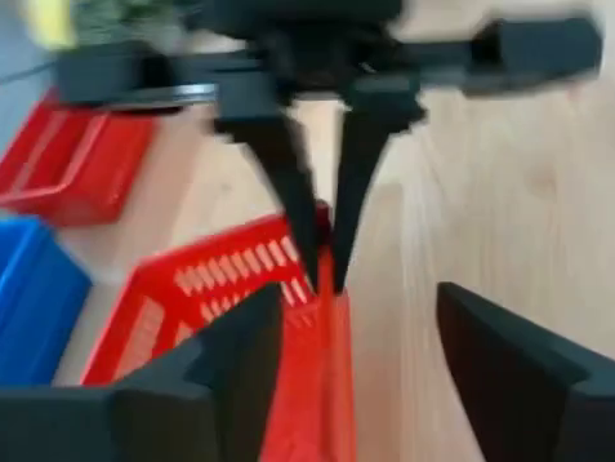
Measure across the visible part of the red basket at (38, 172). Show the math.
Real size ~ 12.0 cm
Edges: (10, 148), (132, 179)
Size in pixels = sqrt((132 - 10)**2 + (179 - 148)**2) = 126 px
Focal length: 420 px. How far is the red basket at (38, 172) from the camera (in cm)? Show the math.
Distance = focal length * real size / size in pixels = 420 * 12.0 / 126 = 40.0 cm
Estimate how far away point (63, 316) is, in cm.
31.7
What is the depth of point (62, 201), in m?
0.337
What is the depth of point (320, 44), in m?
0.138
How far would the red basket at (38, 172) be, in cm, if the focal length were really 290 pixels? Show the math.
Distance = focal length * real size / size in pixels = 290 * 12.0 / 126 = 27.6 cm
